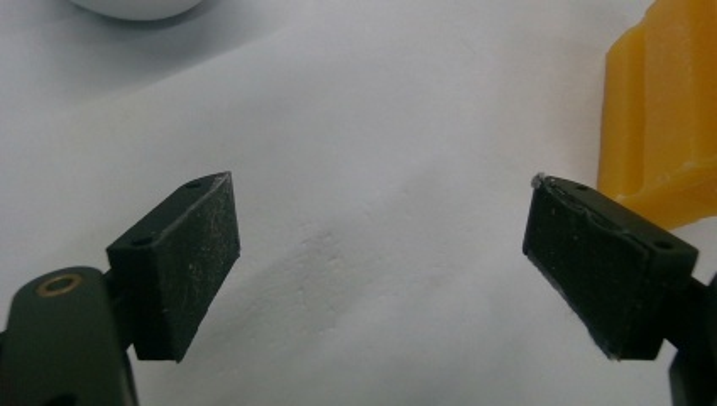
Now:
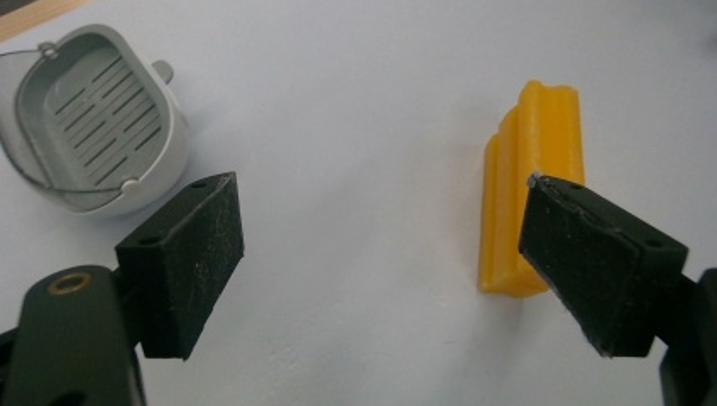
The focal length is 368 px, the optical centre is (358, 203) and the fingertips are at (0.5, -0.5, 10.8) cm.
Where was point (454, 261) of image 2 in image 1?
[564, 170]
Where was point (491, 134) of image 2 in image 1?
[615, 39]
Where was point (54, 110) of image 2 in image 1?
out of view
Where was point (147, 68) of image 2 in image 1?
out of view
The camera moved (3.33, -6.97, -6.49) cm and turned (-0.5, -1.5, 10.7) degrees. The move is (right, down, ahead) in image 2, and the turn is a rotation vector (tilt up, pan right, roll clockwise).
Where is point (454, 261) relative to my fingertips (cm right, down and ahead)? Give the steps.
Match in image 1: (564, 170)
Lens distortion: small
With the camera's turn undone = (564, 170) rotated by (0.5, 1.5, -10.7) degrees = (567, 127)
Parallax in y = 127 - 261 = -134 px
Pixels from centre = 127 - 203 = -76 px
Depth = (focal length * move down - pixels from centre * move ahead) / parallax = (368 * (-6.97) - (-76) * (-6.49)) / (-134) = (-2564.96 - 493.24) / (-134) = -3058.2 / (-134) = 22.8 cm
Right of the camera = (x - centre x) * depth / focal length = (454 - 358) * 22.8 / 368 = 5.9 cm
Down from the camera = (y - centre y) * depth / focal length = (261 - 203) * 22.8 / 368 = 3.6 cm
Offset = (right, down, depth) - fingertips = (5.9, 3.6, 22.8) - (0.5, -0.5, 10.8) = (5.4, 4.1, 12.0) cm
Would the fingertips close on that exact spot? no
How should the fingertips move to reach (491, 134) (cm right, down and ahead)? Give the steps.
Match in image 1: (615, 39)
Lens distortion: small
With the camera's turn undone = (615, 39) rotated by (0.5, 1.5, -10.7) degrees = (594, -15)
Parallax in y = -15 - 134 = -149 px
Pixels from centre = -15 - 203 = -218 px
Depth = (focal length * move down - pixels from centre * move ahead) / parallax = (368 * (-6.97) - (-218) * (-6.49)) / (-149) = (-2564.96 - 1414.82) / (-149) = -3979.78 / (-149) = 26.7 cm
Right of the camera = (x - centre x) * depth / focal length = (491 - 358) * 26.7 / 368 = 9.6 cm
Down from the camera = (y - centre y) * depth / focal length = (134 - 203) * 26.7 / 368 = -5.0 cm
Offset = (right, down, depth) - fingertips = (9.6, -5.0, 26.7) - (0.5, -0.5, 10.8) = (9.1, -4.5, 15.9) cm
Would the fingertips close on that exact spot? no
